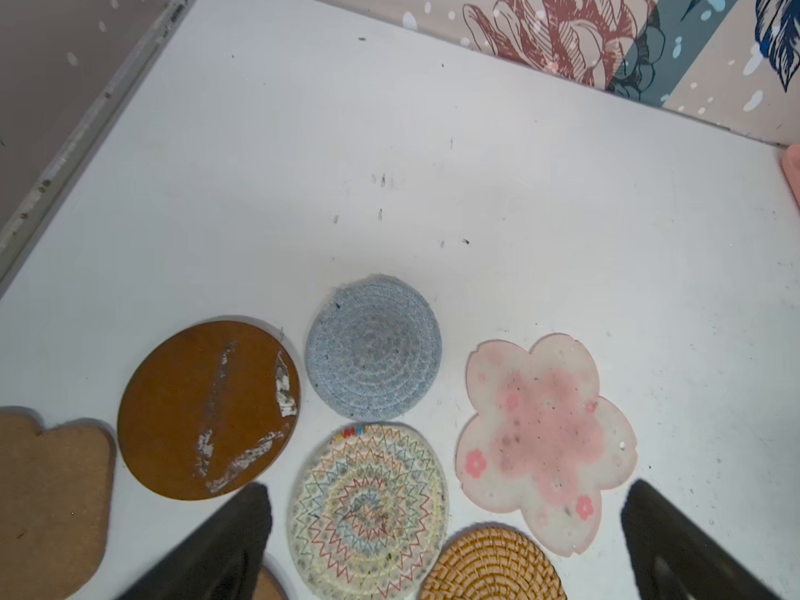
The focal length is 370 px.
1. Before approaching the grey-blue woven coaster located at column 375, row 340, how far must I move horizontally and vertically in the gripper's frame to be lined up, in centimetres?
5.2 cm left; 8.0 cm down.
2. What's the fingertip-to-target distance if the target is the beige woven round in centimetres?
20.8 cm.
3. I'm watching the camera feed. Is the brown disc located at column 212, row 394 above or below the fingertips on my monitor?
Above.
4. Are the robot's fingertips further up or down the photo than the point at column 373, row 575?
Up.
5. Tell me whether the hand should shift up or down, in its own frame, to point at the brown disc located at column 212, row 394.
Down.
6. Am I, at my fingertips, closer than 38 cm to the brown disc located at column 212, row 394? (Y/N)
Y.
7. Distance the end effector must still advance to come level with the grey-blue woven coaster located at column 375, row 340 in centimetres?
18.7 cm.
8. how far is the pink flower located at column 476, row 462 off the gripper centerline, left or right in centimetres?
2.7 cm right.
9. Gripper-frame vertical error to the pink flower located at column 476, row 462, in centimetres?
14.7 cm down.
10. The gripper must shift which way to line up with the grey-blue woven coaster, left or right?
Left.
